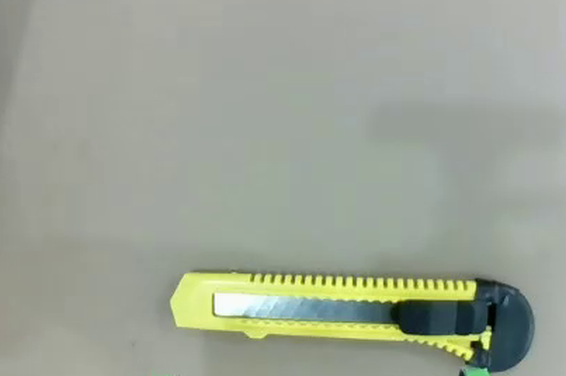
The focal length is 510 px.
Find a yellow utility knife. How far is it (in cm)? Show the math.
Position in the image: (478, 319)
Endpoints: (180, 282), (532, 331)
Apparent size = √((532 - 180)² + (331 - 282)²) = 355 px
Physical size ≈ 14.4 cm
Depth = focal length × physical size / apparent size = 510 × 14.4 / 355 = 20.7 cm
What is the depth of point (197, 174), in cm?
20.0
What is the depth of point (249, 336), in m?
0.207
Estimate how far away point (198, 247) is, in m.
0.203
